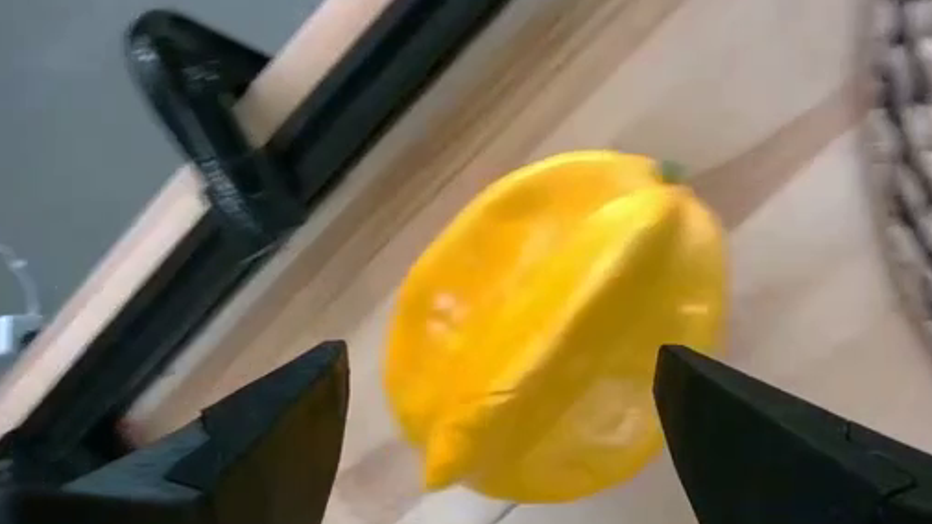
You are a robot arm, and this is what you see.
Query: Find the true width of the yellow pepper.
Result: 83 mm
